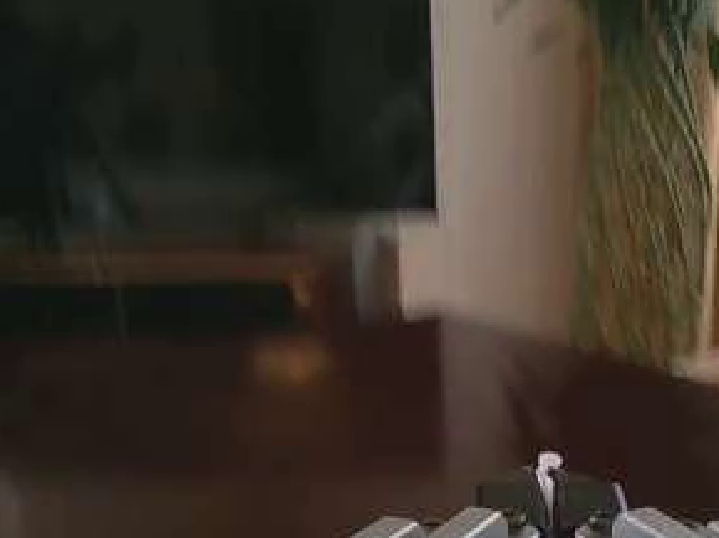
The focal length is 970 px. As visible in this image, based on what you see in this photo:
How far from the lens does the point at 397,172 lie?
8.000ft

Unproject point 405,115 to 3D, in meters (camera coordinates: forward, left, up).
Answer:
(2.412, -0.120, 0.379)

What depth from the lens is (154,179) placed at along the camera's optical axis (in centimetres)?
251.2

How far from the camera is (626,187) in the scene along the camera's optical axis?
206.9 centimetres

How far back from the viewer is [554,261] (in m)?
2.971

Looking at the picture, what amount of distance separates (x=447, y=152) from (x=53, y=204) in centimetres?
103.1

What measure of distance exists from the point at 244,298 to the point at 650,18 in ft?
3.790

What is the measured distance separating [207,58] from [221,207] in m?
0.365

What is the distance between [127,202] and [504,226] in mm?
1054

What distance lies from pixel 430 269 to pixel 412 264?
2.42 inches

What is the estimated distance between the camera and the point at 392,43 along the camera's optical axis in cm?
238.4

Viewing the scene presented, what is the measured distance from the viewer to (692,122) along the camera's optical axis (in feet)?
6.596

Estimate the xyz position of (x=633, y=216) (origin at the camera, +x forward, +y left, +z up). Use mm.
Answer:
(2088, -606, 115)

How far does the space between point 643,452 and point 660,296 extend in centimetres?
167.5

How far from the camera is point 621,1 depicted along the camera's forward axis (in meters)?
1.983

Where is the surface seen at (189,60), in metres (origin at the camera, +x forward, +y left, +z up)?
(2.446, 0.402, 0.506)

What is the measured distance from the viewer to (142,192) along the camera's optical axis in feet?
8.271

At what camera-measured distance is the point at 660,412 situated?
0.547 meters
